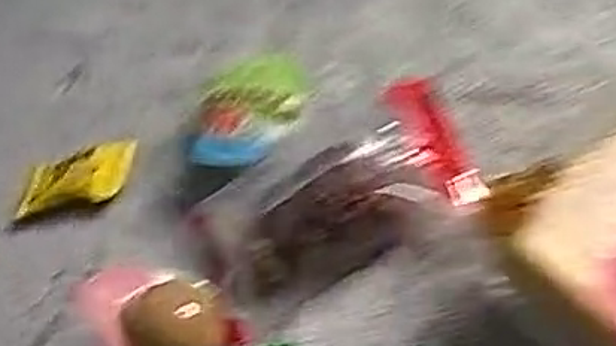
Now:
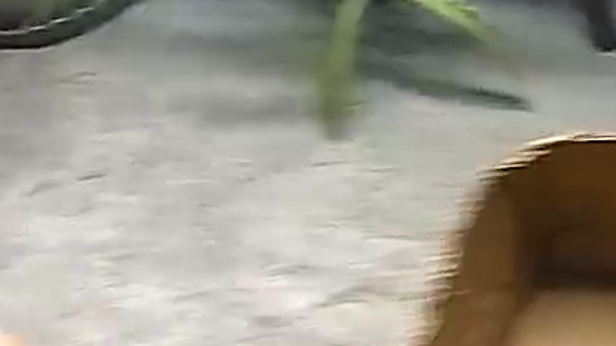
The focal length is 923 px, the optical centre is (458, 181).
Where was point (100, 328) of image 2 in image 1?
out of view
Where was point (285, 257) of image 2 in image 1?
out of view
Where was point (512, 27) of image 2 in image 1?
out of view
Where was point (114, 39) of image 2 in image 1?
out of view
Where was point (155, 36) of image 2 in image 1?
out of view
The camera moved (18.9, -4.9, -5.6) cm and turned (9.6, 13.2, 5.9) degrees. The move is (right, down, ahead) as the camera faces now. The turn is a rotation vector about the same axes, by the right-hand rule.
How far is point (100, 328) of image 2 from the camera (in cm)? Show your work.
In image 1: out of view, so can't triangulate
Estimated depth ≈ 34.3 cm
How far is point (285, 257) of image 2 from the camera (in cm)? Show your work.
In image 1: out of view, so can't triangulate
Estimated depth ≈ 35.8 cm
